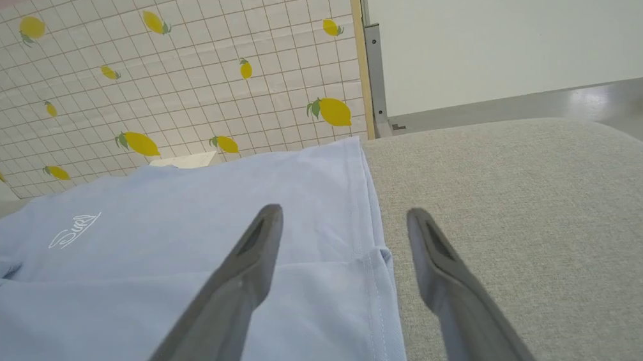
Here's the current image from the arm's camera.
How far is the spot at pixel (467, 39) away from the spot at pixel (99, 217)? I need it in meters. My estimate is 1.01 meters.
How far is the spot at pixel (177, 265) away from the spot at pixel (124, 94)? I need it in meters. My estimate is 0.81 meters.
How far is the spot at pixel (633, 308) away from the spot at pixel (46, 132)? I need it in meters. My estimate is 1.31 meters.
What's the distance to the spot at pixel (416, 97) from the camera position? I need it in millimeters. That's 1036 millimeters.
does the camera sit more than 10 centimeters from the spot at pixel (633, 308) yes
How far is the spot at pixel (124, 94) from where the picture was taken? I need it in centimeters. 88 centimeters, roughly.
